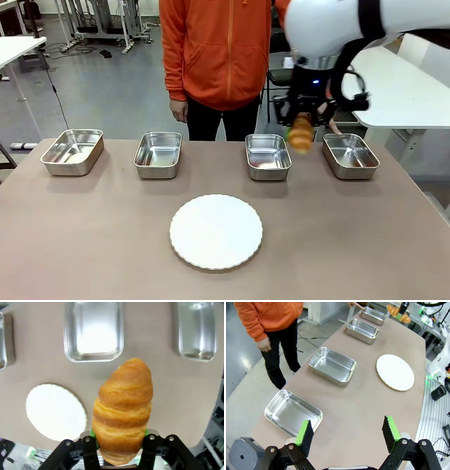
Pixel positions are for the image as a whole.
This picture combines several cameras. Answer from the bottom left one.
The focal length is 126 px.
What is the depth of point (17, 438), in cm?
45.5
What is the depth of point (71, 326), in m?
0.270
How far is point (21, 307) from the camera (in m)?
0.260
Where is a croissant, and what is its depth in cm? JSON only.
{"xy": [122, 407], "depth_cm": 10.3}
